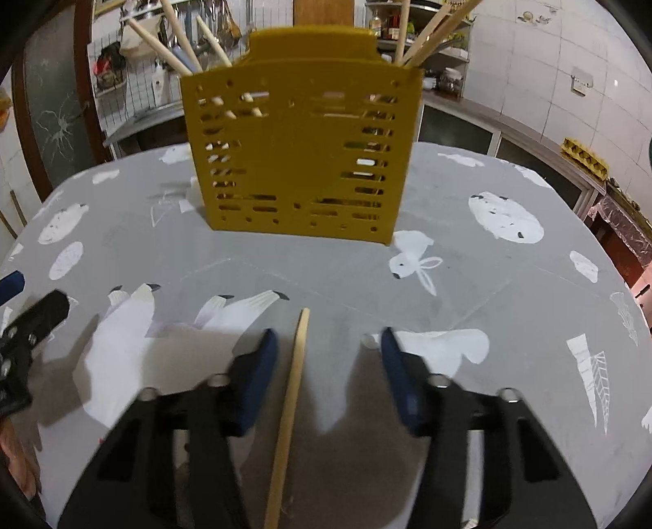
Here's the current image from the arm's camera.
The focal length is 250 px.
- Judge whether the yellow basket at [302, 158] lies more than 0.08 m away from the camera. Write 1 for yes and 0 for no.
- 1
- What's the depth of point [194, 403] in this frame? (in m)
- around 0.065 m
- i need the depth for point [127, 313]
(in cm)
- around 13.7 cm
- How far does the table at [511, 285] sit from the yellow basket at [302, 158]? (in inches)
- around 7.2 in
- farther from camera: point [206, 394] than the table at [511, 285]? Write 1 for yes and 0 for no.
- 0
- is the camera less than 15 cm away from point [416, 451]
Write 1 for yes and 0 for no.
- 1
